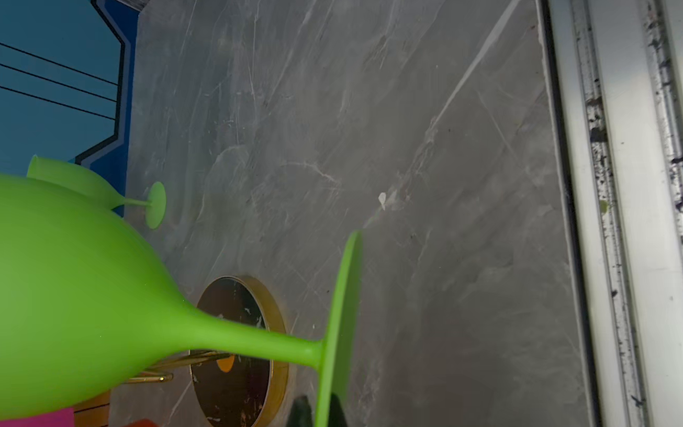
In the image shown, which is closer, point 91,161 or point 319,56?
point 319,56

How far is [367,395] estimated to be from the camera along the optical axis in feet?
0.931

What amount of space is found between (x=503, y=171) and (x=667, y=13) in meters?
0.107

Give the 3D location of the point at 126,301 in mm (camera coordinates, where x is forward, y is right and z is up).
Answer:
(101, -65, -25)

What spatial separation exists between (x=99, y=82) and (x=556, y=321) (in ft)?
2.763

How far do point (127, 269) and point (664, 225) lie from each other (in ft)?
0.813

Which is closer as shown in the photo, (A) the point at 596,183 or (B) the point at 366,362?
(A) the point at 596,183

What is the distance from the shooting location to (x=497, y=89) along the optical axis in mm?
248

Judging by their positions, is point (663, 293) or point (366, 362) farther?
point (366, 362)

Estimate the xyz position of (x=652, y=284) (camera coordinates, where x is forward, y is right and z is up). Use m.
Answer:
(0.193, 0.159, -0.034)

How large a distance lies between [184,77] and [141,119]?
0.533 ft

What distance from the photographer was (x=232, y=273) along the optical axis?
0.413 m

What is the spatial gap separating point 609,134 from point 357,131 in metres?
0.178

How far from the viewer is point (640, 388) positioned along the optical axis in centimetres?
19.2

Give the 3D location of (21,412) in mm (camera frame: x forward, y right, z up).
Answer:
(99, -96, -56)

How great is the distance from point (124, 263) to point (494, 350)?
0.218 metres

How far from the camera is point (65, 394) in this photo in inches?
3.95

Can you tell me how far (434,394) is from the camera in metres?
0.252

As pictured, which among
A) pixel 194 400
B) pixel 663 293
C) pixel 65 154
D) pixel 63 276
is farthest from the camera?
pixel 65 154

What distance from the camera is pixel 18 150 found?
57.6 cm

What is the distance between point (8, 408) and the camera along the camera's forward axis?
96 mm

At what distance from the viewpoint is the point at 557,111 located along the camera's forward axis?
22.7 centimetres

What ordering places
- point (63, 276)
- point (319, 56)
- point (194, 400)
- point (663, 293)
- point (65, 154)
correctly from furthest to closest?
point (65, 154) → point (194, 400) → point (319, 56) → point (663, 293) → point (63, 276)
